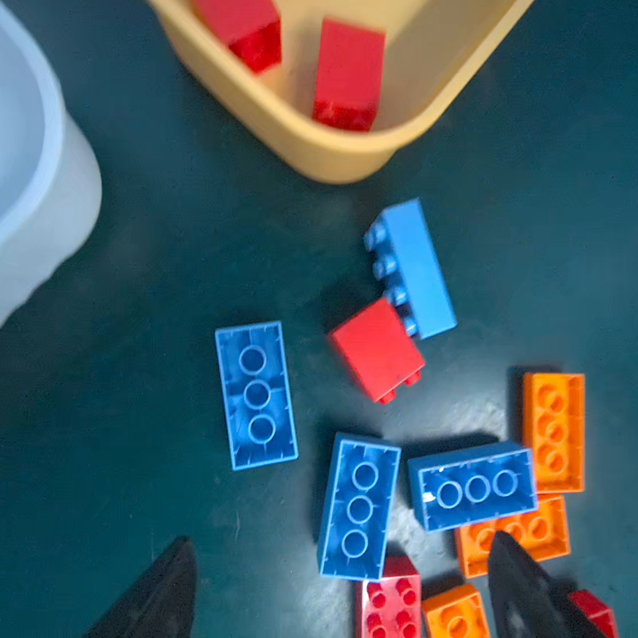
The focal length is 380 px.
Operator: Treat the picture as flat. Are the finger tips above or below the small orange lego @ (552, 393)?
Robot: Below.
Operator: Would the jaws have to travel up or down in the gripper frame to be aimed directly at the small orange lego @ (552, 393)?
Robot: Down.
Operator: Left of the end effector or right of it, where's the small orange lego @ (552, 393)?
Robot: Right.
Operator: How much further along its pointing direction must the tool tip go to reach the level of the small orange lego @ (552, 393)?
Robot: 11.9 centimetres.
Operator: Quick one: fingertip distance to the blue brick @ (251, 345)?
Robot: 11.0 centimetres.
